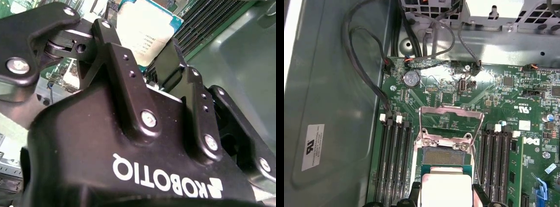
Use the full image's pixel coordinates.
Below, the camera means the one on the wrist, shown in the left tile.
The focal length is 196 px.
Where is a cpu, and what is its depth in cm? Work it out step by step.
Location: (148, 20)
Edge pixels: (117, 14), (164, 44)
Apparent span = √((164 − 117)² + (44 − 14)²) = 56 px
True span ≈ 3.9 cm
Depth = focal length × true span / apparent span = 196 × 3.9 / 56 = 13.7 cm
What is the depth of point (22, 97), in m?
0.06
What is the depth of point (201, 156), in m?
0.07
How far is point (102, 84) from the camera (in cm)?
7.3
